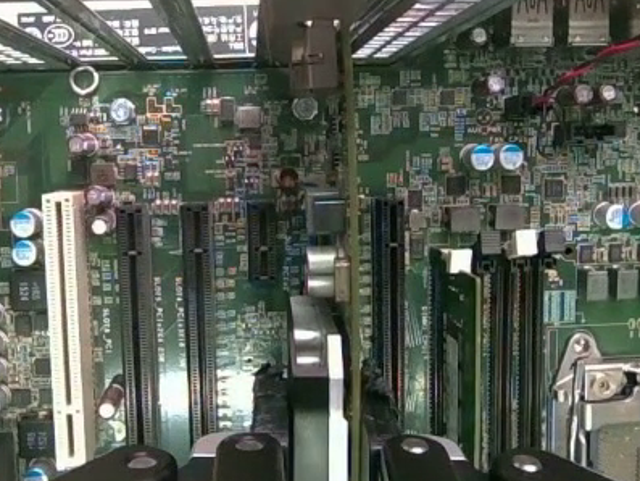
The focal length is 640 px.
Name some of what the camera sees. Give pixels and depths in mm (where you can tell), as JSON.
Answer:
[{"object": "motherboard", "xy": [223, 205], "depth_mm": 204}, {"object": "gpu", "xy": [315, 368]}]

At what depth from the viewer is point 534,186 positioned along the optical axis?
215 millimetres

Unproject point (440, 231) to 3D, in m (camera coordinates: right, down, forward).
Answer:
(0.040, -0.003, 0.213)

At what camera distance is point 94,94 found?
195 mm

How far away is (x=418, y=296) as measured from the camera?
215 millimetres

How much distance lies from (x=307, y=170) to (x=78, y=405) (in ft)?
0.337

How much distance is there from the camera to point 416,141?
0.208 m

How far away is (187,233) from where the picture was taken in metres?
0.202

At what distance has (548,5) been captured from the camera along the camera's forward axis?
19.0 cm

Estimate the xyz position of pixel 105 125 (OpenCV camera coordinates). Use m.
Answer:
(-0.068, -0.037, 0.196)

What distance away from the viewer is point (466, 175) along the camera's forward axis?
212 millimetres

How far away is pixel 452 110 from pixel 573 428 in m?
0.115

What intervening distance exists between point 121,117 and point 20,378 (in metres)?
0.091

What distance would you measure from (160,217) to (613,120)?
0.503ft

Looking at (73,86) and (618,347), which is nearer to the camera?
(73,86)

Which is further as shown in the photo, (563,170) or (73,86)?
(563,170)

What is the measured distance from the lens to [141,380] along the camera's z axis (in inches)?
8.18
